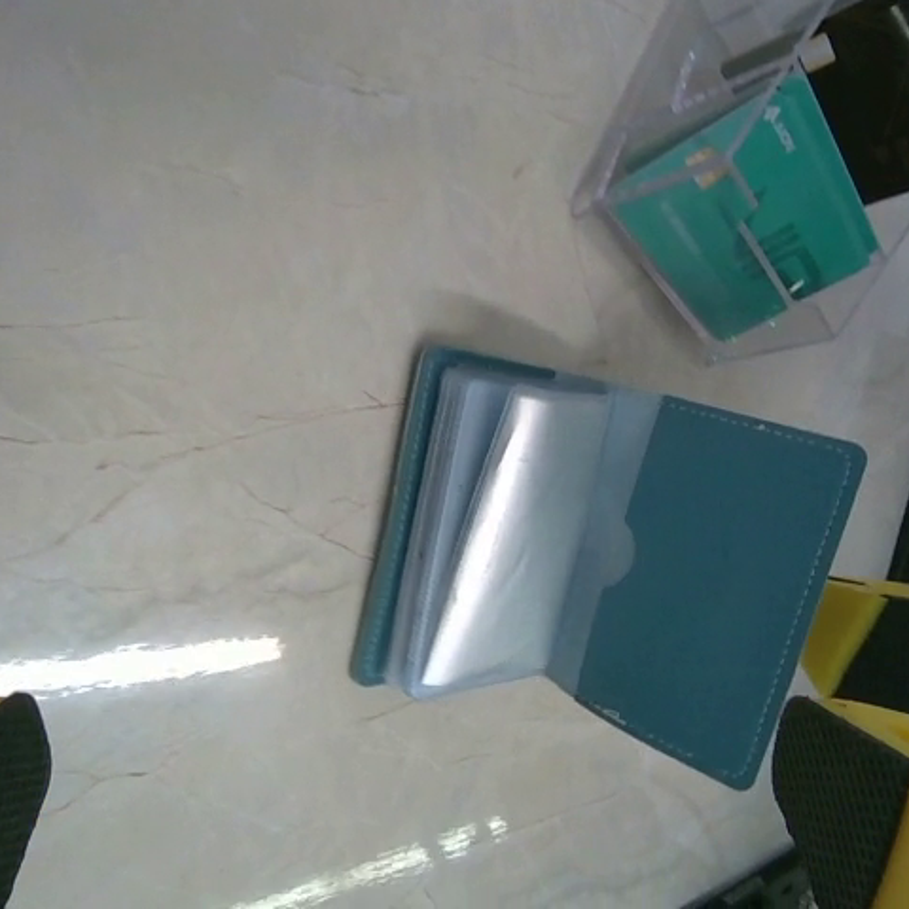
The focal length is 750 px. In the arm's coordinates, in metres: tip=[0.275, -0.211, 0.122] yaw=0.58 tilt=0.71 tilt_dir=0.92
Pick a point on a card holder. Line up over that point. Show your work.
Card holder: at (699, 606)
Spot straight below the gripper: (122, 531)
Gap right in the image: about 0.140 m
Gap up in the image: about -0.038 m
Image right, in the arm's axes = (cos(yaw), sin(yaw)) = (cos(0.58), sin(0.58)) = (0.836, 0.548)
Image up, in the arm's axes = (-sin(yaw), cos(yaw)) = (-0.548, 0.836)
Move = gap right * image right + gap up * image up = 0.140 * (0.836, 0.548) + (-0.038) * (-0.548, 0.836) = (0.138, 0.045) m
Target = tip + move = (0.275, -0.211) + (0.138, 0.045) = (0.413, -0.166) m
Length of the move = sqrt(0.138^2 + 0.045^2) = 0.145 m
Lined up to begin with (within 0.02 m)? 0.145 >= 0.02, so no
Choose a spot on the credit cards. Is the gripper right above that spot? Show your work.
Credit cards: at (747, 199)
Spot straight below the gripper: (122, 531)
Gap right in the image: about 0.187 m
Gap up in the image: about 0.079 m
Image right, in the arm's axes = (cos(yaw), sin(yaw)) = (cos(0.58), sin(0.58)) = (0.836, 0.548)
Image up, in the arm's axes = (-sin(yaw), cos(yaw)) = (-0.548, 0.836)
Move = gap right * image right + gap up * image up = 0.187 * (0.836, 0.548) + 0.079 * (-0.548, 0.836) = (0.113, 0.169) m
Target = tip + move = (0.275, -0.211) + (0.113, 0.169) = (0.388, -0.042) m
Length of the move = sqrt(0.113^2 + 0.169^2) = 0.203 m
Lined up (within 0.02 m)? 0.203 >= 0.02, so no
